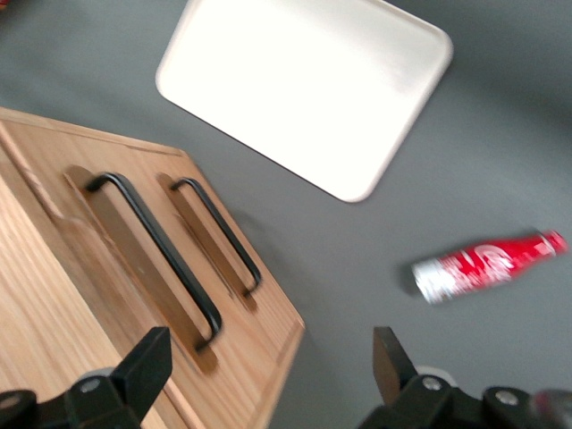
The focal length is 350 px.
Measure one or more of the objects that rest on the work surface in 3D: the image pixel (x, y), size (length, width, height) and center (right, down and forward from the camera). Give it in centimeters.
1. red bottle: [483, 265]; [19.0, 5.4, 4.8]; [27.2, 6.4, 46.2] cm

